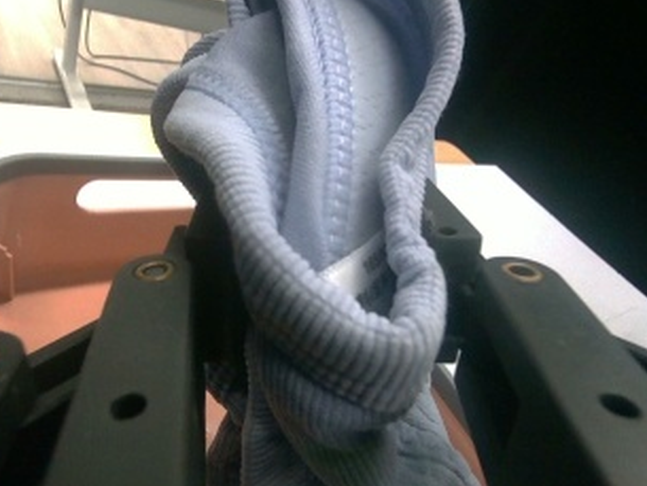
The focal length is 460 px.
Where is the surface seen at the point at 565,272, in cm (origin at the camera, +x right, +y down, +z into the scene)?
(30.9, 3.8, 62.0)

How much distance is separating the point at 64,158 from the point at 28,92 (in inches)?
64.19

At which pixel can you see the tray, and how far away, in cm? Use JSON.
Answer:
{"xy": [32, 247], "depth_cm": 24.3}

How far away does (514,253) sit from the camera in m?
0.596

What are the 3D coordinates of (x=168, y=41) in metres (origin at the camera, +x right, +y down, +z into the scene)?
(-0.807, -1.048, 2.330)

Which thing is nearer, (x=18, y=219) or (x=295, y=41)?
(x=295, y=41)

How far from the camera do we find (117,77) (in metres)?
1.859

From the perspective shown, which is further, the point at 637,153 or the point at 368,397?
the point at 637,153

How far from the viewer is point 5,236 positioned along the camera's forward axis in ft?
0.744

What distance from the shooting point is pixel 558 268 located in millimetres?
623

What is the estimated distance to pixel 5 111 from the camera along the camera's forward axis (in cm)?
39.3

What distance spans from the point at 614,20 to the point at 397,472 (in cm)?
147.9

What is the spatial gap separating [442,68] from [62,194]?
0.222 metres

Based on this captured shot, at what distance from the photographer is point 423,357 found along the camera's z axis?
2.75 inches

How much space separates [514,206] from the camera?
2.372 feet

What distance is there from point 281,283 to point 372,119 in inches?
1.64

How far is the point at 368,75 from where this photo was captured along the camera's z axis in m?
0.094

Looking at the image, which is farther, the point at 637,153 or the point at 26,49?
the point at 26,49
